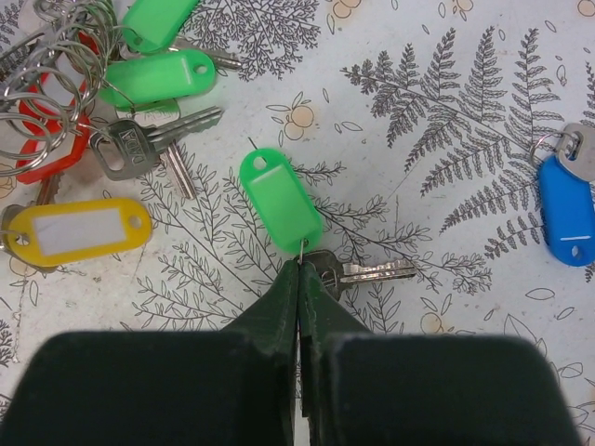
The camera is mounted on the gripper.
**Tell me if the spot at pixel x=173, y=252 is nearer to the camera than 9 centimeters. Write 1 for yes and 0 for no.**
0

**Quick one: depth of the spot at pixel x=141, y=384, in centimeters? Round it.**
3 centimeters

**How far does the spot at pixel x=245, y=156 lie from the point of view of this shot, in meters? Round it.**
0.16 meters

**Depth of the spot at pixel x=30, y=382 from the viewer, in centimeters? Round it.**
3 centimeters

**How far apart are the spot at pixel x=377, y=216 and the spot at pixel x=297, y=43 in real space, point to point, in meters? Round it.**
0.09 meters

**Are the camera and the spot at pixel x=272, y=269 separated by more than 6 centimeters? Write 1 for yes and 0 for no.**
1

